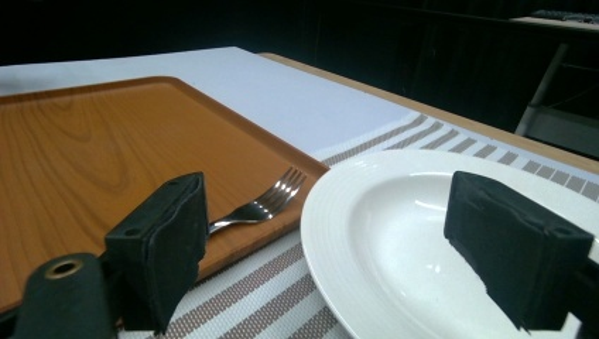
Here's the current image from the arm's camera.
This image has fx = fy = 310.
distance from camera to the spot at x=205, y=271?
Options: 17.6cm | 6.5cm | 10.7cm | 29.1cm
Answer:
17.6cm
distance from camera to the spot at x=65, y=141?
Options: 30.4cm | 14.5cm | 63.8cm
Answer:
30.4cm
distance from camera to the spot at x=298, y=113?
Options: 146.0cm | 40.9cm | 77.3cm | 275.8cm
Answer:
40.9cm
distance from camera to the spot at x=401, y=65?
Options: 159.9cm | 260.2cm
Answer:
159.9cm
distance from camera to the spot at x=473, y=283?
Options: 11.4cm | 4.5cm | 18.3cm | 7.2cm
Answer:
18.3cm
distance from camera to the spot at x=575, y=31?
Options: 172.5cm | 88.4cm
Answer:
88.4cm
